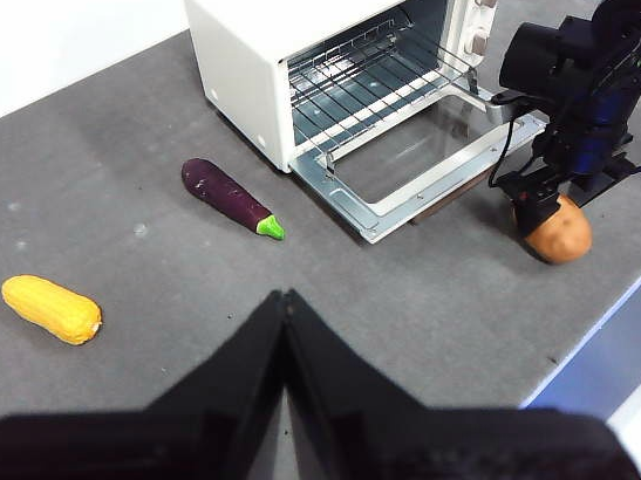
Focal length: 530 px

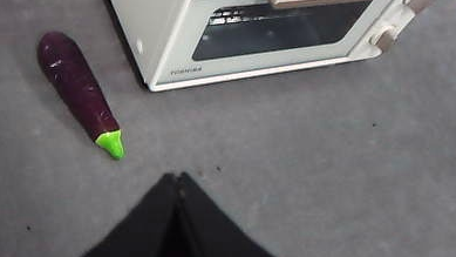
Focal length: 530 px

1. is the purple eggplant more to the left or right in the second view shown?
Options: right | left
left
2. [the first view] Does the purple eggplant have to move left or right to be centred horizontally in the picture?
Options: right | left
right
